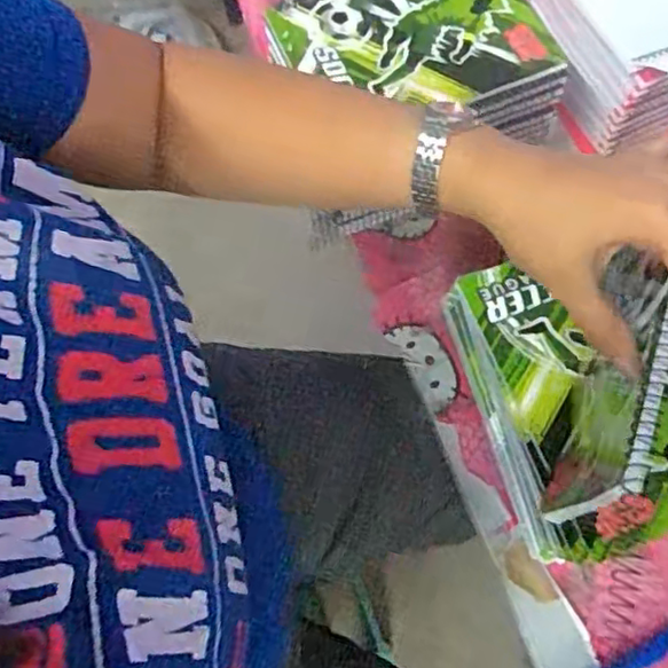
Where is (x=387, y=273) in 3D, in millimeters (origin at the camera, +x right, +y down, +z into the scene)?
(47, -54, 619)

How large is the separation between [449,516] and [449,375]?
12.6 cm

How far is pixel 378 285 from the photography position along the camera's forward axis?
2.026ft

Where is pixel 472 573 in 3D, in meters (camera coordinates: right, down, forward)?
(0.235, 0.397, 1.235)

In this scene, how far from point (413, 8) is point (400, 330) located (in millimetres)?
262

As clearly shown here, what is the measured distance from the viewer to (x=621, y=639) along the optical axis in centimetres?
50.5

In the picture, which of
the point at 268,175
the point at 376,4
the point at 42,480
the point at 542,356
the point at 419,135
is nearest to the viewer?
the point at 42,480

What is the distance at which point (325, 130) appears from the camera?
385 mm

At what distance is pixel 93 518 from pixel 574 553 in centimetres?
29.7

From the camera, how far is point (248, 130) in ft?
1.292

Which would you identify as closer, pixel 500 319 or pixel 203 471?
pixel 203 471

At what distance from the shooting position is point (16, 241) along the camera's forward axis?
0.933 ft

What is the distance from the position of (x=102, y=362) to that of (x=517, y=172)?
0.213 meters

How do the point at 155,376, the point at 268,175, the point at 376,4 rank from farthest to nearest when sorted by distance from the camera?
the point at 376,4, the point at 268,175, the point at 155,376

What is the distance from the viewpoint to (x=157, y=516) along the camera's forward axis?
0.295 meters

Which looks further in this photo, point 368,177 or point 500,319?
point 500,319

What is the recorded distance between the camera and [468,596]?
1.219m

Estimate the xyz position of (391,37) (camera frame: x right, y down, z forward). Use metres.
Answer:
(0.046, -0.236, 0.551)

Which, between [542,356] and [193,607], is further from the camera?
[542,356]

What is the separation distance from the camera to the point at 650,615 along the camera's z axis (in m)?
0.510

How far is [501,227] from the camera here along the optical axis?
1.174 feet

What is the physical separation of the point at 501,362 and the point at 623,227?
174mm

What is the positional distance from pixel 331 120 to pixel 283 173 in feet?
0.133
